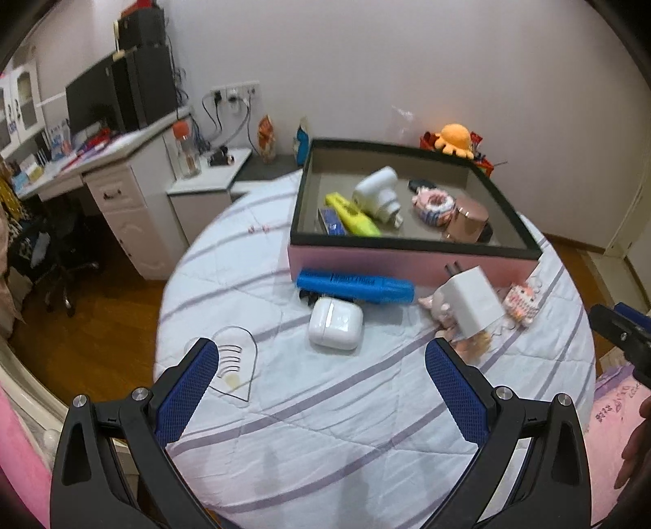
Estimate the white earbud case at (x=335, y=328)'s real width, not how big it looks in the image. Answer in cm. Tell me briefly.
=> I'd put it at 4.3 cm.
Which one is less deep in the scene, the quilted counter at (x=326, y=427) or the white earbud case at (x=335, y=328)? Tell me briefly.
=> Looks like the quilted counter.
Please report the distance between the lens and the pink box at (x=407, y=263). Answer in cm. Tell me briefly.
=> The depth is 22.2 cm.
